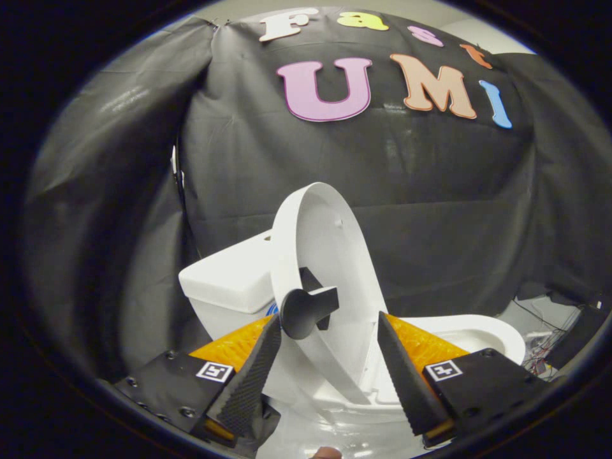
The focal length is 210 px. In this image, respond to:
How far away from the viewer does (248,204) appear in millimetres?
617

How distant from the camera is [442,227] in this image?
611 mm

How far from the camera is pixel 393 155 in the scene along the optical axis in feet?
1.87

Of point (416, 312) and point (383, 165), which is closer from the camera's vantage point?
point (383, 165)

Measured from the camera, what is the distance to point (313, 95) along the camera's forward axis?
1.730ft

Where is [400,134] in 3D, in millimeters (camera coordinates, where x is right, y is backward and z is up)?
(284, -544, 350)

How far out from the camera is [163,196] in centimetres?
53.5

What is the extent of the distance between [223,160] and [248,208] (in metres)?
0.20

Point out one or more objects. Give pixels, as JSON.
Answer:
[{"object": "dark knob", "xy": [306, 310]}, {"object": "tank", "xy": [227, 284]}, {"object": "raised white toilet lid", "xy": [329, 255]}]

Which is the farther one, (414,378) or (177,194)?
(177,194)

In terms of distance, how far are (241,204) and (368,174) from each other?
399 mm

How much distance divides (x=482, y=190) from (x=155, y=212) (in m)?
1.12

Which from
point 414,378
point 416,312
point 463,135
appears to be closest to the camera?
point 414,378

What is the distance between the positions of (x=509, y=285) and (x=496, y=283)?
14.1cm

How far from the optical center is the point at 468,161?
540 mm

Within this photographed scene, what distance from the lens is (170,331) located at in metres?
0.35

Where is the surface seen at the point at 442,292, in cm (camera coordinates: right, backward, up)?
(52.5, -65.6, -28.2)

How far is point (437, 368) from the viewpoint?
57 millimetres
